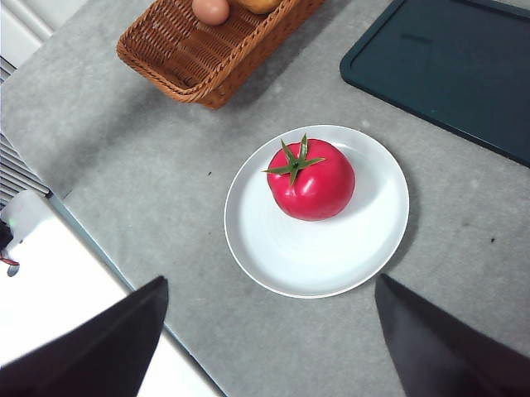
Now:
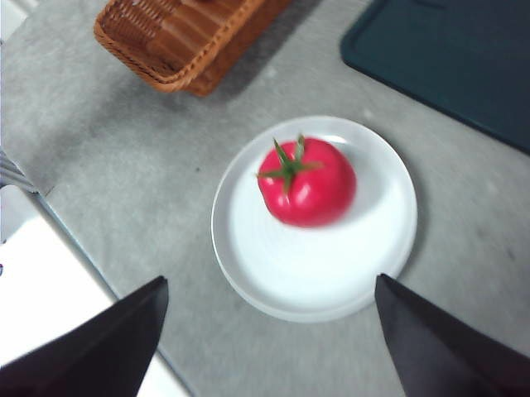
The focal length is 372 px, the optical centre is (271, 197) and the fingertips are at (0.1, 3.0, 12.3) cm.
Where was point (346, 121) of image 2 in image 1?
[346, 129]
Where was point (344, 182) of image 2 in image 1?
[344, 176]
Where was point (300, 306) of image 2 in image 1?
[305, 288]
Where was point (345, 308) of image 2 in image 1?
[347, 290]
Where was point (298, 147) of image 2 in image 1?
[302, 146]
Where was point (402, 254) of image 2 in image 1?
[397, 240]
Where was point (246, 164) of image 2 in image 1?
[255, 167]
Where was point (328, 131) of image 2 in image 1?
[329, 138]
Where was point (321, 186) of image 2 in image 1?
[324, 178]
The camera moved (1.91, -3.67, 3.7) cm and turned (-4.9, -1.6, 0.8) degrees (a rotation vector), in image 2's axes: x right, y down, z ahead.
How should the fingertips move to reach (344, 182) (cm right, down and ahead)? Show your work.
Match in image 1: (344, 176)
Lens distortion: small
With the camera's turn undone = (344, 176) rotated by (4.9, 1.6, -0.8) degrees = (355, 143)
Shift in y = 143 − 182 = -39 px
Pixels from centre = 143 − 197 = -54 px
Depth = (focal length × move down − pixels from centre × move ahead) / shift = (372 × (-3.67) − (-54) × 3.7) / (-39) = (-1365.24 − (-199.8)) / (-39) = -1165.44 / (-39) = 29.9 cm
Right of the camera = (x − centre x) × depth / focal length = (344 − 271) × 29.9 / 372 = 5.9 cm
Down from the camera = (y − centre y) × depth / focal length = (182 − 197) × 29.9 / 372 = -1.2 cm
Offset = (right, down, depth) − fingertips = (5.9, -1.2, 29.9) − (0.1, 3.0, 12.3) = (5.8, -4.2, 17.6) cm
Between the fingers? no
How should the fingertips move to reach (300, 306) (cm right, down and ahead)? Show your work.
Match in image 1: (305, 288)
Lens distortion: small
With the camera's turn undone = (305, 288) rotated by (4.9, 1.6, -0.8) degrees = (316, 255)
Shift in y = 255 − 306 = -51 px
Pixels from centre = 255 − 197 = 58 px
Depth = (focal length × move down − pixels from centre × move ahead) / shift = (372 × (-3.67) − 58 × 3.7) / (-51) = (-1365.24 − 214.6) / (-51) = -1579.84 / (-51) = 31.0 cm
Right of the camera = (x − centre x) × depth / focal length = (300 − 271) × 31.0 / 372 = 2.4 cm
Down from the camera = (y − centre y) × depth / focal length = (306 − 197) × 31.0 / 372 = 9.1 cm
Offset = (right, down, depth) − fingertips = (2.4, 9.1, 31.0) − (0.1, 3.0, 12.3) = (2.3, 6.1, 18.7) cm
Between the fingers? no
